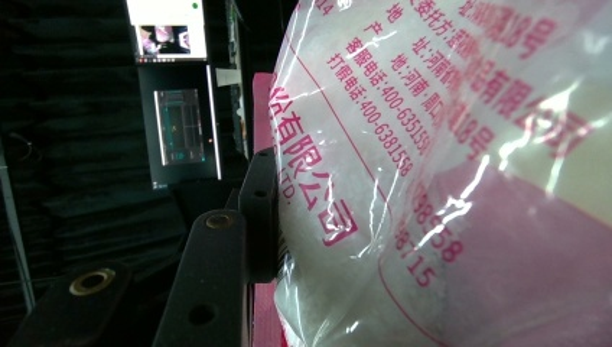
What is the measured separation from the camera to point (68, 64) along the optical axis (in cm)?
191.0

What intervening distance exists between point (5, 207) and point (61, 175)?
15.34 inches

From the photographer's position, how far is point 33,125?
6.367 ft

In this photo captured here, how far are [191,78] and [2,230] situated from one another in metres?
1.62

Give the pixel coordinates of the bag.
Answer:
(433, 181)

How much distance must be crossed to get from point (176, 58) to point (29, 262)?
5.573 ft

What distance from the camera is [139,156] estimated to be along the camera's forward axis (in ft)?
6.69

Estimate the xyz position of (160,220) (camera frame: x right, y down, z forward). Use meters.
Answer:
(-0.989, 0.318, 2.129)

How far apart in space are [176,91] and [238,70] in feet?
1.76

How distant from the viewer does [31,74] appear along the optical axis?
1.90m

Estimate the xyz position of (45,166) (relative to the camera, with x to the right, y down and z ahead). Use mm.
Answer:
(-1664, -43, 1984)

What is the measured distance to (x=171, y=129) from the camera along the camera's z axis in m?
1.71

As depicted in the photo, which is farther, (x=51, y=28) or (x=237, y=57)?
(x=51, y=28)

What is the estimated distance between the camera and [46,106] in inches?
76.08

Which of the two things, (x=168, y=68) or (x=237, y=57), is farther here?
(x=168, y=68)

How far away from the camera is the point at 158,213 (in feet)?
6.95

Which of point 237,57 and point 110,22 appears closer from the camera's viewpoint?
point 237,57

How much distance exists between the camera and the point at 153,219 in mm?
2120
